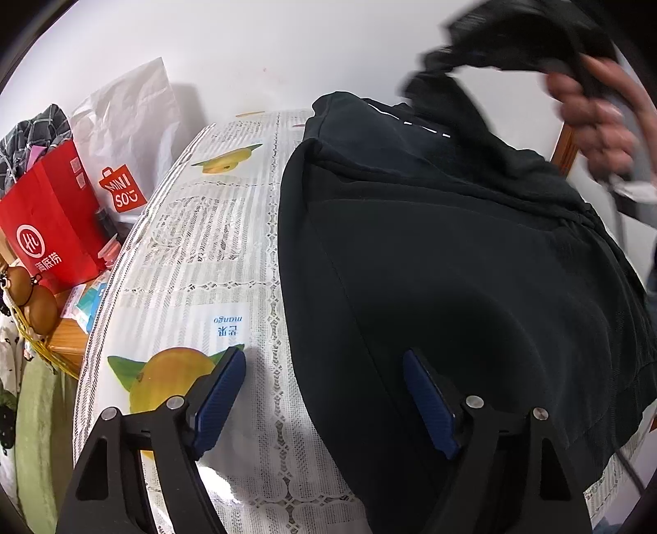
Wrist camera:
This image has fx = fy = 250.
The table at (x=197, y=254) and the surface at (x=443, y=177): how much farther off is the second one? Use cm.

approximately 5.9 cm

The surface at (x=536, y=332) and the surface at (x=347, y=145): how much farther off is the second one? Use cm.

approximately 11.2 cm

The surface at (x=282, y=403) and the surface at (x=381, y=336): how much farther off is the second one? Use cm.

approximately 2.1 cm

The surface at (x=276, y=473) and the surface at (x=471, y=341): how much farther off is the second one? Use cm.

approximately 3.9 cm

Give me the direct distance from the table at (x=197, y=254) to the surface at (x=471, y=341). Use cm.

approximately 18.8 cm

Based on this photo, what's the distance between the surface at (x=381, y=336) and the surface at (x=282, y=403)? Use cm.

approximately 6.0 cm

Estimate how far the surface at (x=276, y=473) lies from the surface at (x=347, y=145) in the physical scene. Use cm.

approximately 27.7 cm

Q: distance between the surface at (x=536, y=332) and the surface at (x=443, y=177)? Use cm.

approximately 17.5 cm

